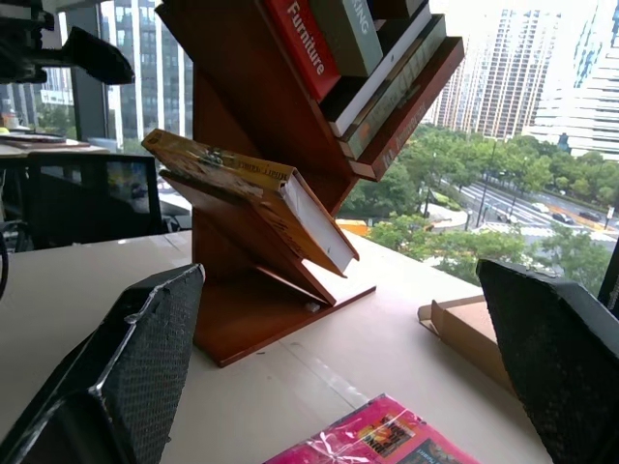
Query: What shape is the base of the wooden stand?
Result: Flat and rectangular
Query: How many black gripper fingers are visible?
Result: Two black gripper fingers are visible.
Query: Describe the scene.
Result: A reddish-brown wooden bookshelf with slanted shelves holds several books on a white table, with a pink item in the foreground and a cardboard box to the right. Black gripper fingers frame the view on both sides. Large windows behind show trees, a road and tall buildings.
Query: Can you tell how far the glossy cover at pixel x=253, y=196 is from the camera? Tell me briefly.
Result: 0.323 m from the camera.
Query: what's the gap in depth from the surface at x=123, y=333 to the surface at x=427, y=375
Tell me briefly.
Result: 0.348 m, approximately.
